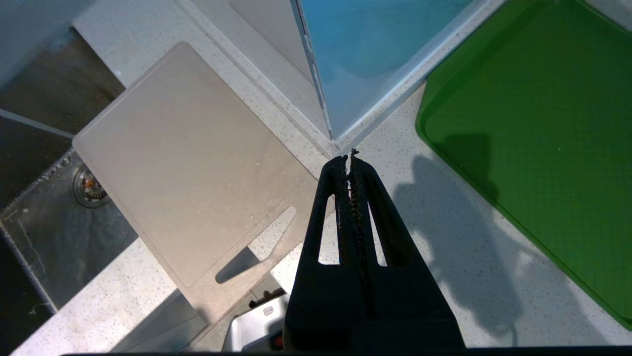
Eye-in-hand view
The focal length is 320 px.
Find the distance between the green mat @ 533,128 and the camera. Roughly is fine. -> ~43 centimeters
Find the distance between the spot at pixel 377,143 and the camera. Roughly is fine. -> ~46 centimeters
Find the distance between the spot at pixel 77,15 and the camera. Roughly is fine. -> ~55 centimeters
Find the distance between the spot at pixel 466,123 and the camera. Roughly is fine. -> ~45 centimeters
Find the distance between the spot at pixel 92,294 and the camera. Roughly is fine. -> ~48 centimeters
Find the distance between the spot at pixel 400,155 and the camera. Roughly is fine. -> ~45 centimeters
Estimate depth: the spot at pixel 455,242. Roughly is fine. -> ~42 centimeters
Need depth of the spot at pixel 315,23 from the camera. Roughly is fine. -> ~18 centimeters
